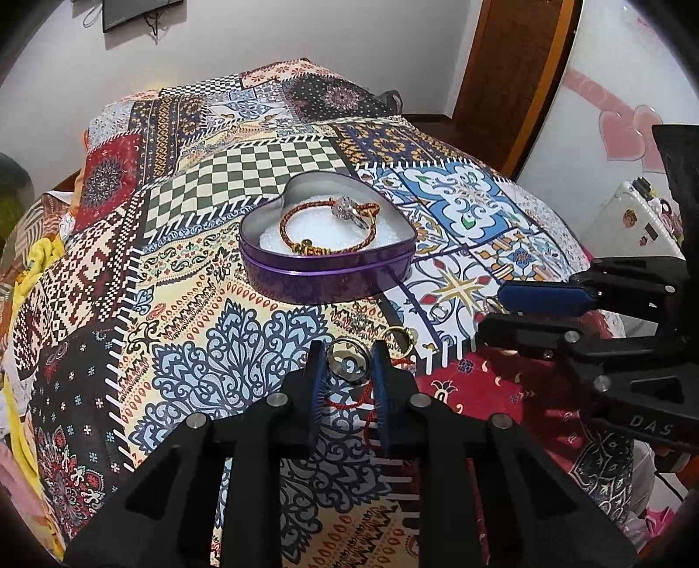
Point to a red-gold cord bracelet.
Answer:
(296, 219)

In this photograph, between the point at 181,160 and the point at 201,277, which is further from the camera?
the point at 181,160

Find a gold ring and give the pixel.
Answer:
(400, 337)

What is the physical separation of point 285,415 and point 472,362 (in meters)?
0.102

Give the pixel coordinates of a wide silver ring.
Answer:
[347,364]

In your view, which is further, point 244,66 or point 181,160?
point 244,66

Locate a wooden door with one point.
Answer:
(511,66)

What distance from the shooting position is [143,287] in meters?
0.153

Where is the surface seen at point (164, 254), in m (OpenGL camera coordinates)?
(-0.143, 0.021, -0.170)

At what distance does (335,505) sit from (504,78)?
7.048 ft

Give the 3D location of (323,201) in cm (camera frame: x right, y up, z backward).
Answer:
(-1.9, 5.6, -17.9)

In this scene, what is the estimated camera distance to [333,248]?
149 millimetres

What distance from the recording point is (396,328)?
0.470 ft

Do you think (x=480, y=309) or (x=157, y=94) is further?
(x=157, y=94)

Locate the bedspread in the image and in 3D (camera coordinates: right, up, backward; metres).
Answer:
(218, 271), at (-0.087, 0.007, -0.161)

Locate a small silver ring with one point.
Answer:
(441, 311)

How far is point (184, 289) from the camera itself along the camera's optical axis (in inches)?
6.17

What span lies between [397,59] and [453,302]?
1874mm

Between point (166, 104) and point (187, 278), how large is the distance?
1.880 feet

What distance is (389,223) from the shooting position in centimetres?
16.5

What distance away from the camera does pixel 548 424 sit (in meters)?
0.093

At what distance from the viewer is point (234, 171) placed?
224 millimetres

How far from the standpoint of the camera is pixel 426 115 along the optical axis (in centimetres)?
180.0
